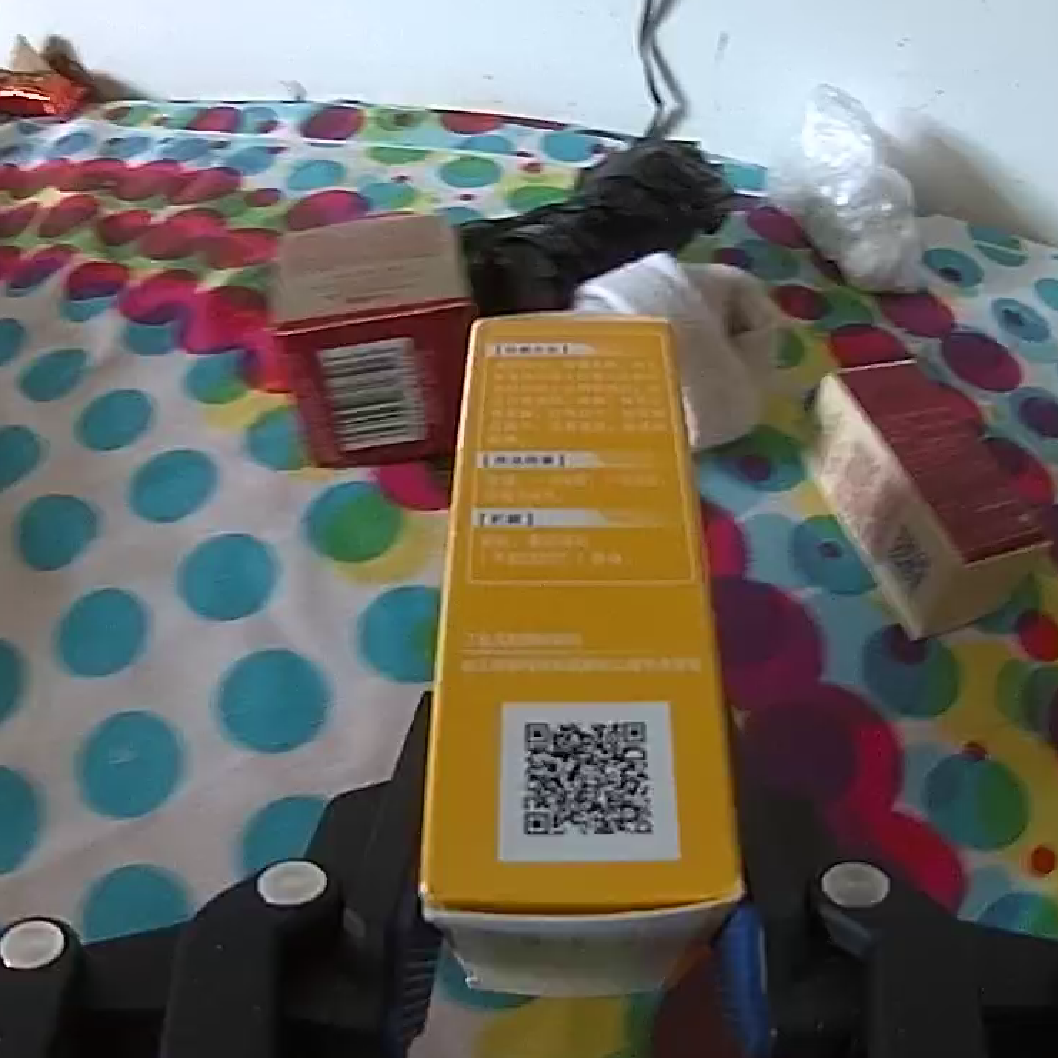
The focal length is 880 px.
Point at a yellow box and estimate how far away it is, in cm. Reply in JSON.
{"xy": [581, 808], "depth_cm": 8.2}
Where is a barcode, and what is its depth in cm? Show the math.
Pixel: (374, 396)
Endpoints: (327, 403), (421, 385)
Size in pixels = √((421 - 327)² + (403 - 385)²) = 96 px
Physical size ≈ 2.3 cm
Distance from the camera = focal length · physical size / size in pixels = 880 · 2.3 / 96 = 21.1 cm
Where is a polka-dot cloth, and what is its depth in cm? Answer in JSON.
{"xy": [66, 641], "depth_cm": 17.3}
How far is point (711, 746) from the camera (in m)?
0.086
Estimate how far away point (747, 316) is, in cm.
20.8
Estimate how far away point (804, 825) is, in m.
0.087
